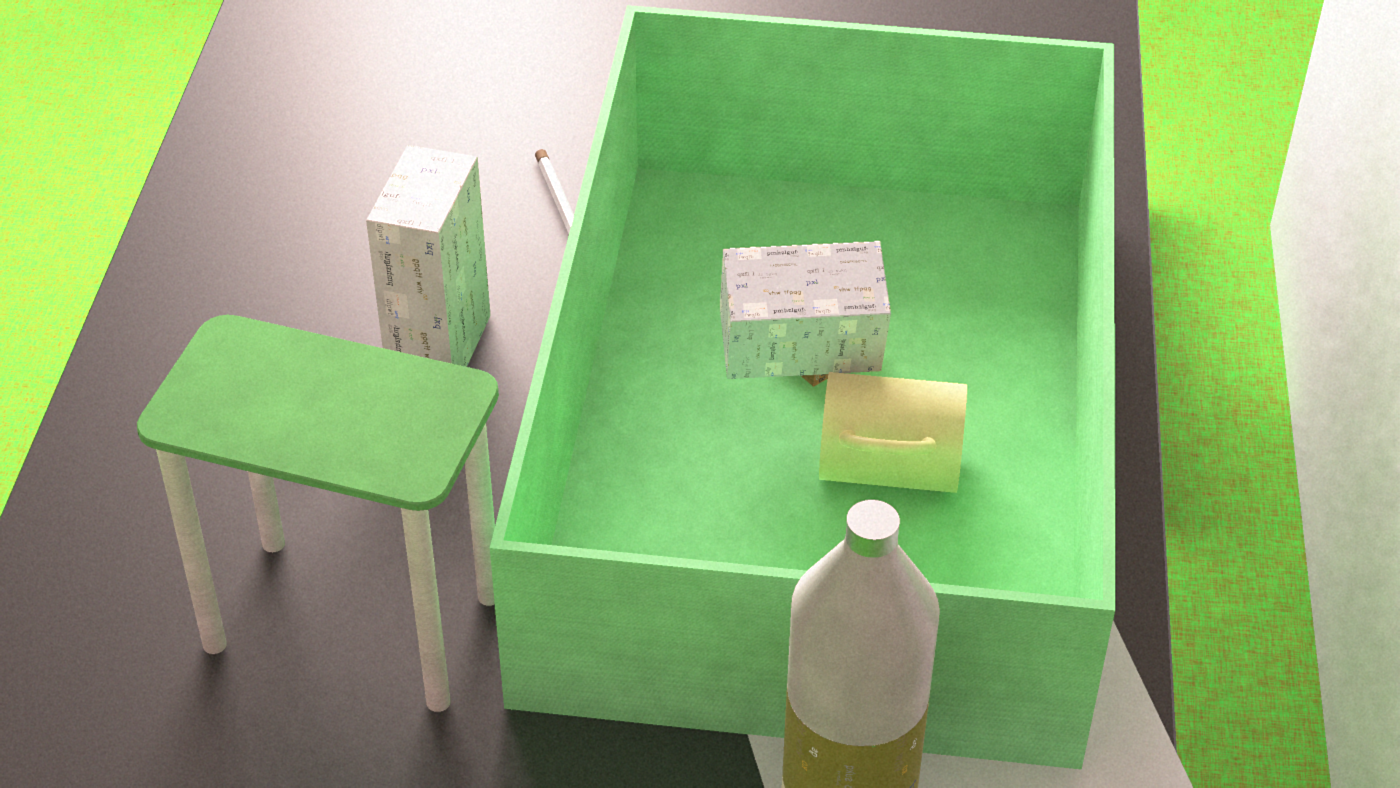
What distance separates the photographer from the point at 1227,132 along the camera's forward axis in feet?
11.574

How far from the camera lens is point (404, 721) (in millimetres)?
1582

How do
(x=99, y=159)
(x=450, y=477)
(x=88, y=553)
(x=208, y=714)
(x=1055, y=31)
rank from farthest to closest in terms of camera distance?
(x=99, y=159) → (x=1055, y=31) → (x=88, y=553) → (x=208, y=714) → (x=450, y=477)

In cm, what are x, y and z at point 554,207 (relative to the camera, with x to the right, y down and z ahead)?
(-12.6, -16.1, 197.0)

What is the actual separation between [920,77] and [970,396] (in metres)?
0.282

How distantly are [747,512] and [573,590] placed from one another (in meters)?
0.259

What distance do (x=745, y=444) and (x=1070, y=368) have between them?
275mm

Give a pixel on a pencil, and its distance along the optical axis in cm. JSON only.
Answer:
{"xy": [555, 187], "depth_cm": 197.3}

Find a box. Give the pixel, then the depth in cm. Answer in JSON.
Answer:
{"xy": [804, 309], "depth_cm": 166.8}

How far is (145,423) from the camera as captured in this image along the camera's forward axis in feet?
4.841

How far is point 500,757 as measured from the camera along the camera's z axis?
1.561m

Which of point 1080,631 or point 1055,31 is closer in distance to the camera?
point 1080,631

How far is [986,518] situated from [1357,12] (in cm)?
142.1

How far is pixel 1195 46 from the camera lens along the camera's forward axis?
368.4cm

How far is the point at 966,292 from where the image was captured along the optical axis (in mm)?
1891

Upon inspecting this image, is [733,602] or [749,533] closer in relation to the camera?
[733,602]

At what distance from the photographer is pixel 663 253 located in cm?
192.3

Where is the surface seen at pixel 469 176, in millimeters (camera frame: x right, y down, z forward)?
(-176, -166, 1742)

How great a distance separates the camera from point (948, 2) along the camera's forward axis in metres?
2.186
